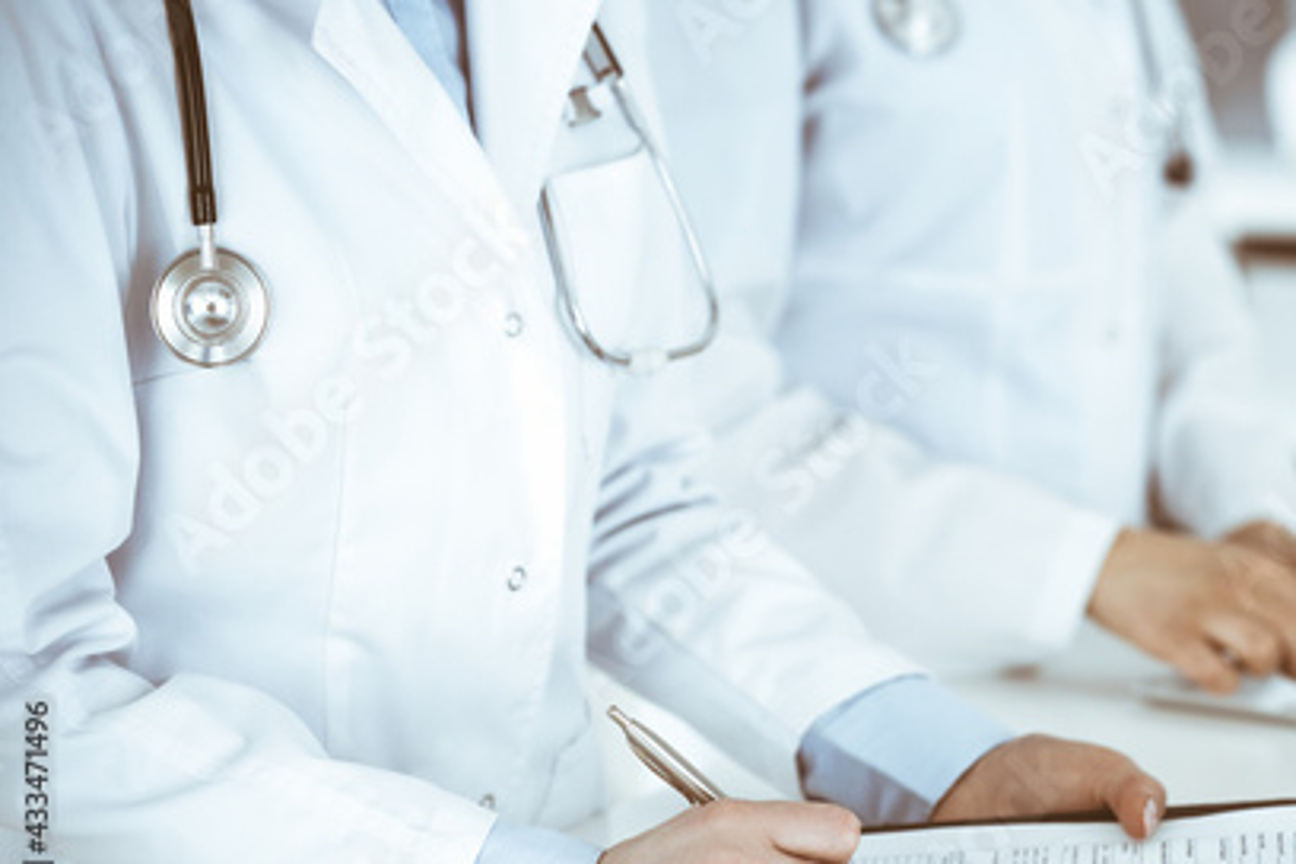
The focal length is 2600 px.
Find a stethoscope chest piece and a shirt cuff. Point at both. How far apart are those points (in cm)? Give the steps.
Stethoscope chest piece: pixel (211, 309), depth ≈ 86.2 cm
Shirt cuff: pixel (894, 751), depth ≈ 101.1 cm
Gap across the image ≈ 28.2 cm
Depth gap = 101.1 - 86.2 = 14.9 cm
Distance = √(gap across the image² + depth gap²) = √(28.2² + 14.9²) = 31.9 cm
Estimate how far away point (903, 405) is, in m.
1.329
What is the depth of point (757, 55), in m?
1.211
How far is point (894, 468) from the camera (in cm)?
123.9
